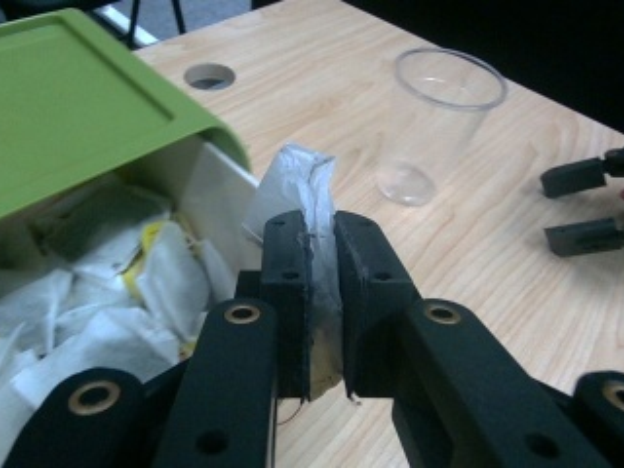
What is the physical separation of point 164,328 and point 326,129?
0.249m

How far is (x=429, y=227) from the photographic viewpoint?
1.040 feet

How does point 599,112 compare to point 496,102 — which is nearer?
point 496,102

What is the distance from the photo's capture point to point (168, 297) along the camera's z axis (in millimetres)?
181

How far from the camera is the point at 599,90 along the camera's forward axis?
116.4 centimetres

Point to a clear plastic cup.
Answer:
(441, 123)

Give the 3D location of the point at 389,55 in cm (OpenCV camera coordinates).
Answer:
(8.5, -19.9, 47.8)

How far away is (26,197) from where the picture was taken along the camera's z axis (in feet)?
0.401

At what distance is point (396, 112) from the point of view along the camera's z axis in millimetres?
279

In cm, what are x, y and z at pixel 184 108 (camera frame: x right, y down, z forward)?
(-4.9, -4.8, 15.9)

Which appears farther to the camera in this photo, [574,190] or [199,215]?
[574,190]

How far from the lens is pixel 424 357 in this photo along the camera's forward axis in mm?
68

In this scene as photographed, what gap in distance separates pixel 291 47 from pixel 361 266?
43.6cm

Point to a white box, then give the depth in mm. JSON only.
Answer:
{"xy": [201, 164], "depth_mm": 175}

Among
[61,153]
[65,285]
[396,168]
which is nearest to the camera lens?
[61,153]

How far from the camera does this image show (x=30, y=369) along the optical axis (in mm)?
158

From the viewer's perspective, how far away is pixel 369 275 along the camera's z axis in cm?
8.1

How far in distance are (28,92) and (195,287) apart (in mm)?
108

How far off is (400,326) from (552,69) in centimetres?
138.2
